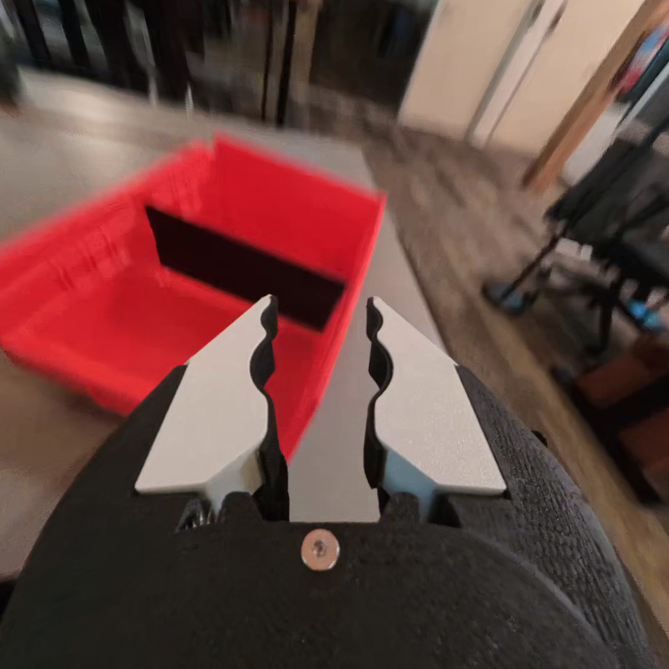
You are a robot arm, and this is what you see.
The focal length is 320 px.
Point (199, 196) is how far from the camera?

13.7 in

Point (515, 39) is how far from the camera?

129.2 in

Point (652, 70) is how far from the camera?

111.9 in

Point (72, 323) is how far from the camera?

9.9 in

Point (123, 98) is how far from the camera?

23.4 in

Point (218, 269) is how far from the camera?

12.2 in

